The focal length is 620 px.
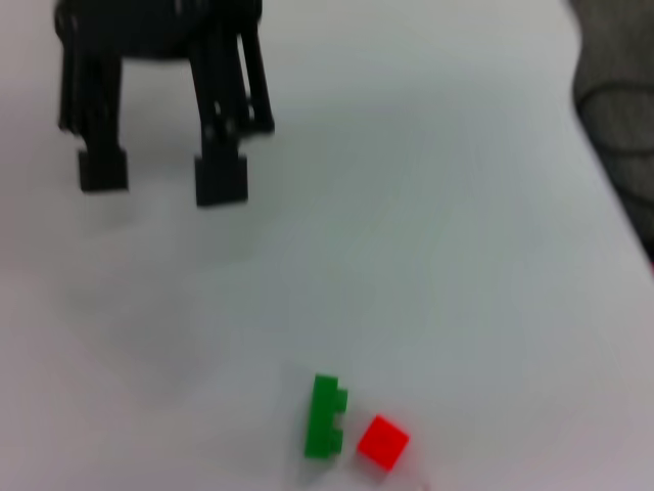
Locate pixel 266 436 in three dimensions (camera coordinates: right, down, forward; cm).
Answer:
(-2.2, 7.6, 25.3)

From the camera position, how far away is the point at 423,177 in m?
0.30

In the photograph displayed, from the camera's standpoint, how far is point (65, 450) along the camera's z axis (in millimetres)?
255

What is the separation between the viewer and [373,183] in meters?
0.30

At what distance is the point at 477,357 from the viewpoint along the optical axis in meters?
0.26

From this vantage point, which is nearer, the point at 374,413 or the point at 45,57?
the point at 374,413

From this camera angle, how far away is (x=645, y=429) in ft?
0.80

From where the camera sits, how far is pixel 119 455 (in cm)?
25.3

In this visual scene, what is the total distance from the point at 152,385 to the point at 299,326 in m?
0.07

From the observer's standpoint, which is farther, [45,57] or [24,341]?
[45,57]

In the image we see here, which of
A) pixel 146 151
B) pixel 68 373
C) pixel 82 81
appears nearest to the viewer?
pixel 82 81

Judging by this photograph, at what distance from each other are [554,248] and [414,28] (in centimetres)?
14.0

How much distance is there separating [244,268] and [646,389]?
0.17 metres

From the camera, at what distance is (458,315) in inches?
10.54

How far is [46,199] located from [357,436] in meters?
0.18

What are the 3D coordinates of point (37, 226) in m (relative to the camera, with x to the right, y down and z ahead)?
(-0.134, -0.011, 0.297)

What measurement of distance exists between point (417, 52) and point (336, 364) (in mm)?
170

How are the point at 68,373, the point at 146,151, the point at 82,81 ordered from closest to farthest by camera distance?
1. the point at 82,81
2. the point at 68,373
3. the point at 146,151

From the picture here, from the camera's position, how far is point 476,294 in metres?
0.27

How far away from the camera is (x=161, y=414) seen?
259 mm

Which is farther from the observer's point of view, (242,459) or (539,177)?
(539,177)

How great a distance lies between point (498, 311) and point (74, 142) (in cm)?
22.0

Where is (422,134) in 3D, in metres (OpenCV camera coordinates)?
(0.050, -0.056, 0.306)
